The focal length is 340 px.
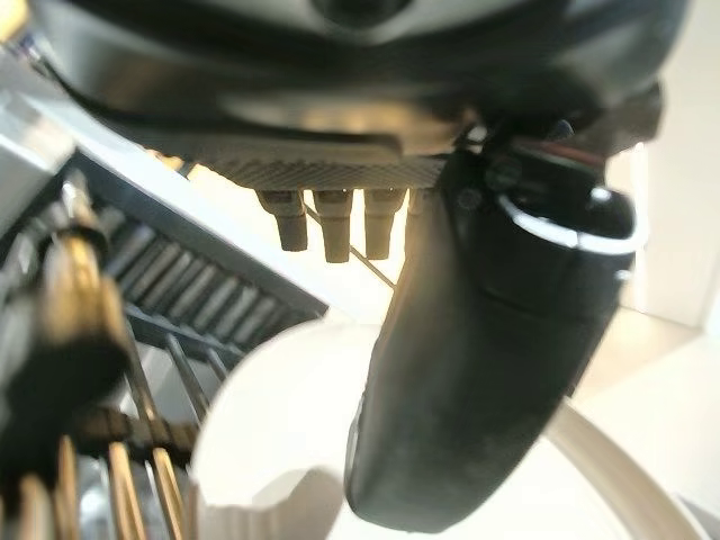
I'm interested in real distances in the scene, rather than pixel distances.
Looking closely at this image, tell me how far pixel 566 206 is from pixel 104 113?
0.230ft

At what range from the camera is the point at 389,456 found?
79 mm

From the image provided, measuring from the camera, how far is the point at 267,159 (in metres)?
0.066

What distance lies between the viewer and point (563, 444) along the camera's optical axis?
207 millimetres

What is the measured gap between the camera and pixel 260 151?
62 millimetres

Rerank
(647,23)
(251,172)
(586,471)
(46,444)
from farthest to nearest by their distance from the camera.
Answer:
(586,471) → (46,444) → (251,172) → (647,23)

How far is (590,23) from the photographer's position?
0.041 meters

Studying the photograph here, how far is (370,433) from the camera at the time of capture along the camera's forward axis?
8.1cm

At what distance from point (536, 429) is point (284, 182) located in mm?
72

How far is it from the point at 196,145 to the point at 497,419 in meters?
0.072

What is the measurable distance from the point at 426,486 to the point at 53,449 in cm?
12.1

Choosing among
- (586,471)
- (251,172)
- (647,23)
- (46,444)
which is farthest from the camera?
(586,471)

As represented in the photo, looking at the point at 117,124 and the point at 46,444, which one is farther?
the point at 46,444

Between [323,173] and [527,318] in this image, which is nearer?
[527,318]

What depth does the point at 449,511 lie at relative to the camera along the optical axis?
0.272 ft

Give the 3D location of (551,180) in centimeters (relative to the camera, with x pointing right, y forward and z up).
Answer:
(2.6, 5.1, 1.5)

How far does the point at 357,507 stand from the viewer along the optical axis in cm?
9.4

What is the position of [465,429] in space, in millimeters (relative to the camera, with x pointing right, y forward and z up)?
(17, 66, -27)

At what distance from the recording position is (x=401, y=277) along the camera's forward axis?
6.5 cm

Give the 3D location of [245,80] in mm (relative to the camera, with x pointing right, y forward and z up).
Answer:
(-17, 47, 28)

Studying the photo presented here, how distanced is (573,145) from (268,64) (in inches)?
1.76

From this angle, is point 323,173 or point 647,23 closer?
point 647,23

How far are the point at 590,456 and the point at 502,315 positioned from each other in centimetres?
19.9
